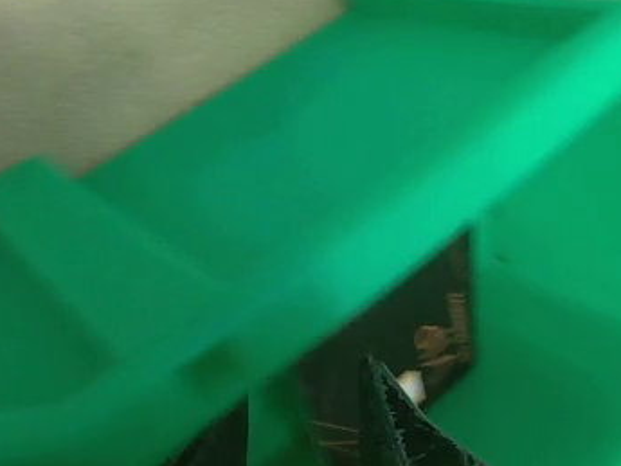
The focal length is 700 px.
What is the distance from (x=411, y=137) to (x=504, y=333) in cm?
10.9

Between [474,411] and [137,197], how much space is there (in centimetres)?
10.9

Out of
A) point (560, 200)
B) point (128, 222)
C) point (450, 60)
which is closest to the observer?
point (128, 222)

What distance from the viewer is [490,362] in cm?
19.5

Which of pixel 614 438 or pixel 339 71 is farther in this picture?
pixel 614 438

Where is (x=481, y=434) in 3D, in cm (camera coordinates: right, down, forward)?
(4.4, 5.2, 17.7)

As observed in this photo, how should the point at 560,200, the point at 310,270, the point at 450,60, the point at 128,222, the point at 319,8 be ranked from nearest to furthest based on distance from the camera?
the point at 310,270
the point at 128,222
the point at 450,60
the point at 319,8
the point at 560,200

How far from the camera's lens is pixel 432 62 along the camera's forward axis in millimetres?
129

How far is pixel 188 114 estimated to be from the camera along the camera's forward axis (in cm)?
14.9

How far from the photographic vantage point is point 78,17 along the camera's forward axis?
13.1 cm

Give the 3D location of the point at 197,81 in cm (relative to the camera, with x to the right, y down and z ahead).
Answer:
(-2.4, -3.2, 15.0)

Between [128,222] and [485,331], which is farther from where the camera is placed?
[485,331]

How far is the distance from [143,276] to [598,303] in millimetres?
148

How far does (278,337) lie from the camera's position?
7.8cm

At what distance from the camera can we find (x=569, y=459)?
0.537 feet

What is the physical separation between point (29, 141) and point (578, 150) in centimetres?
12.6

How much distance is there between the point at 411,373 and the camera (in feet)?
0.586

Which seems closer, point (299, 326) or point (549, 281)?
point (299, 326)

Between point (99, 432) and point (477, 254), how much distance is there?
0.170 metres

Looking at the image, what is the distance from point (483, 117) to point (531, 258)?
0.130m

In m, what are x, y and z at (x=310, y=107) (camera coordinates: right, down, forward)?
(0.000, -0.023, 0.131)

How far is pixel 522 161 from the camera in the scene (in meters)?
0.092

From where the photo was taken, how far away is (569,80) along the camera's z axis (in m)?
0.094
